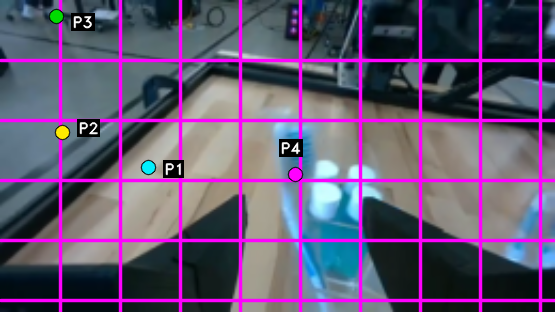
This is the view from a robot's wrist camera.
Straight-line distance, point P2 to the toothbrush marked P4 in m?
2.19 m
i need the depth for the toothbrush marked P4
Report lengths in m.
0.13 m
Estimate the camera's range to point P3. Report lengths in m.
3.53 m
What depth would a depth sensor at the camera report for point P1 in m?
0.36 m
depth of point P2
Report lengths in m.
1.79 m
